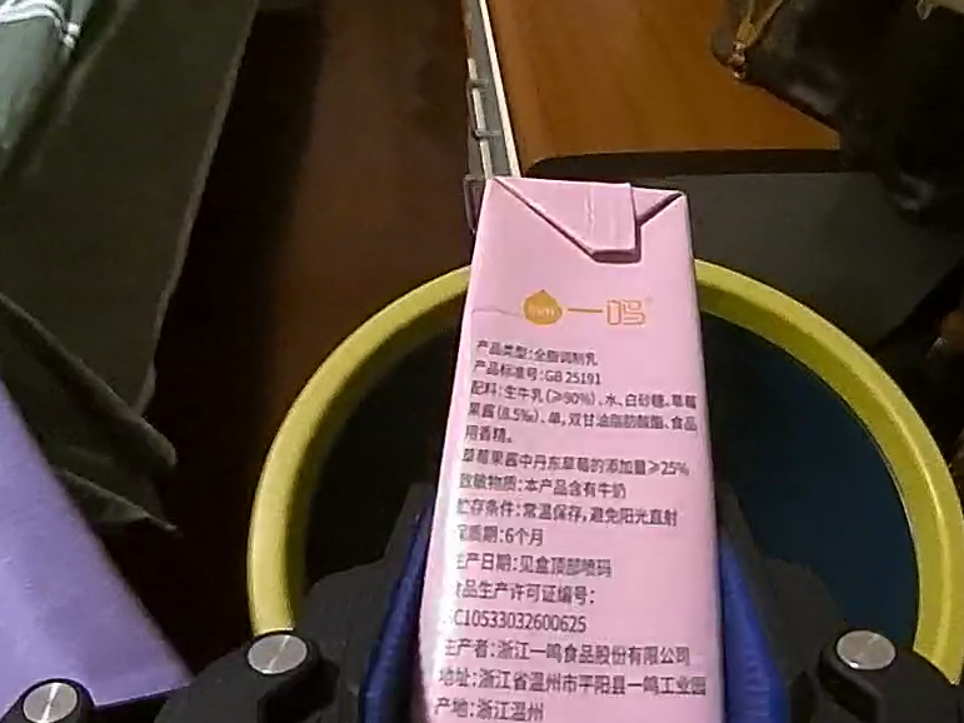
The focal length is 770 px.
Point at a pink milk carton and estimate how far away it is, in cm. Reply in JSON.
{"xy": [572, 535], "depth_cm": 9.8}
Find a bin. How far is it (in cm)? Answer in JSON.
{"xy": [889, 430], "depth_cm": 26.2}
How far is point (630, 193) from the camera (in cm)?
14.2
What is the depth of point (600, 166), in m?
0.56
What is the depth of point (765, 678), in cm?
7.6
